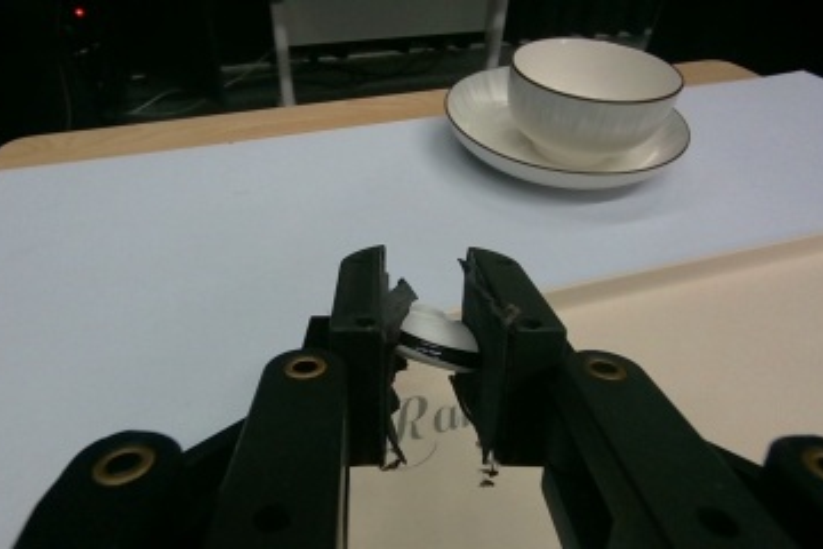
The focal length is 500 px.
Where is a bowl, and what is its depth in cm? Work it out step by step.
Pixel: (584, 126)
Edge pixels: (510, 102), (675, 102)
Span in pixels = 675 - 510 = 165 px
Actual span ≈ 10.2 cm
Distance from the camera = focal length · actual span / span in pixels = 500 · 10.2 / 165 = 30.9 cm
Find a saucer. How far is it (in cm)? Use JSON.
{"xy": [529, 168], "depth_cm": 32.6}
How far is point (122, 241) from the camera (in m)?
0.312
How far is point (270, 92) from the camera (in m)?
1.957
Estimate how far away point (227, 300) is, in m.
0.276
